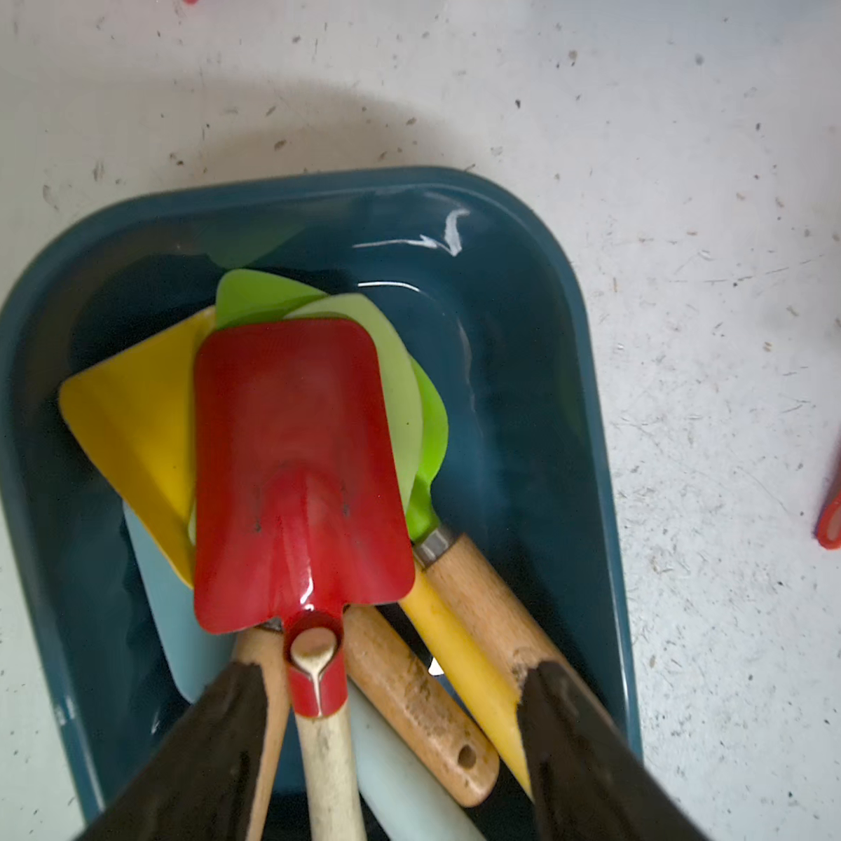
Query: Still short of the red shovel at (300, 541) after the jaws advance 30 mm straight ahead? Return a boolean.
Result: true
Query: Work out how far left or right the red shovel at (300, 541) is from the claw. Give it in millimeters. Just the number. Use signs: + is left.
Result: 29
